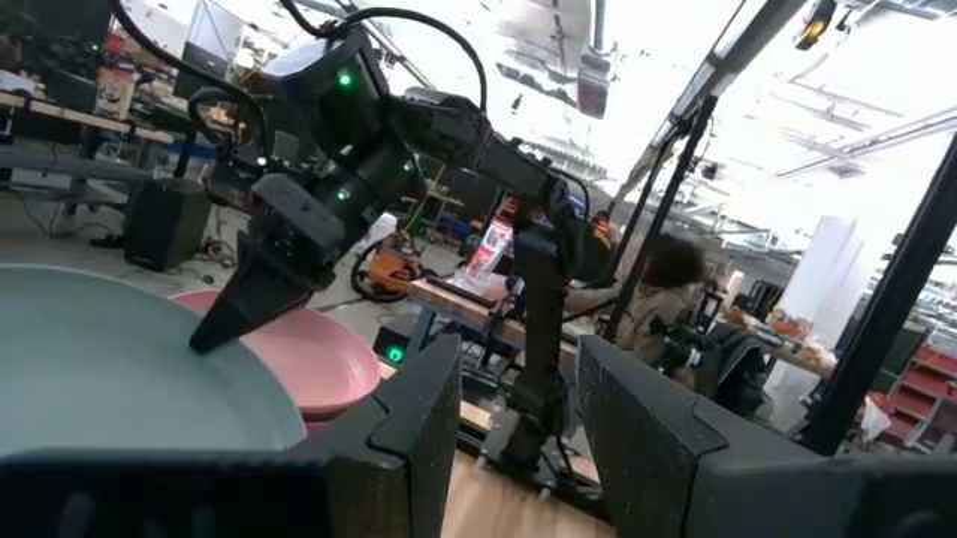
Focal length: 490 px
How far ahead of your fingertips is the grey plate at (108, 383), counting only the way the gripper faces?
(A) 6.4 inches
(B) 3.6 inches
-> (A)
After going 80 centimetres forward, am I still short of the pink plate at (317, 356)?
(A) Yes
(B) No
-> (B)
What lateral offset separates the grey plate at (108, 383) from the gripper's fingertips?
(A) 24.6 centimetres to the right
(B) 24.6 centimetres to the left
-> (B)
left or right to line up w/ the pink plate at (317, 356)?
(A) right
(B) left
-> (B)
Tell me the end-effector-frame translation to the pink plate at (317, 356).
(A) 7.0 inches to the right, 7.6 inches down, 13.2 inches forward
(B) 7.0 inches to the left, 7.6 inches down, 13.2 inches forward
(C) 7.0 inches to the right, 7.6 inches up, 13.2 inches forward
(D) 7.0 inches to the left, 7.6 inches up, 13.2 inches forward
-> (B)
